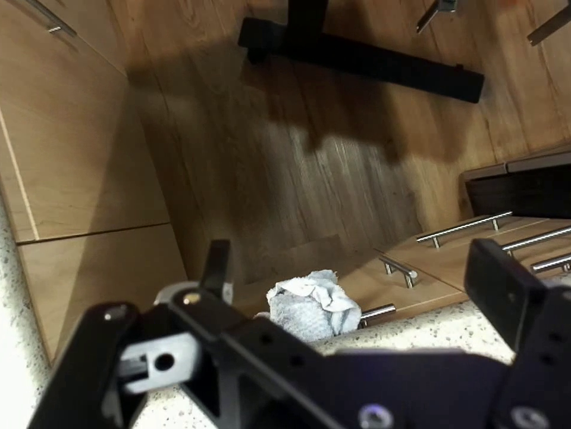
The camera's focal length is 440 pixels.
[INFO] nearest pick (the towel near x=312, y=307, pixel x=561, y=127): the towel near x=312, y=307
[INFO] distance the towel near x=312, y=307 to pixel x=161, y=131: 92.6 cm
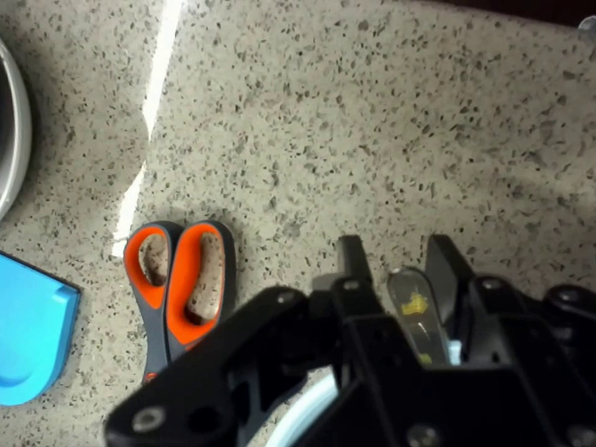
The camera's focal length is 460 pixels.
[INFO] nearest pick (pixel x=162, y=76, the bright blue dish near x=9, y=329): pixel x=162, y=76
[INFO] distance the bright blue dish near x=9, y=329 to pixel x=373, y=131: 29.1 cm
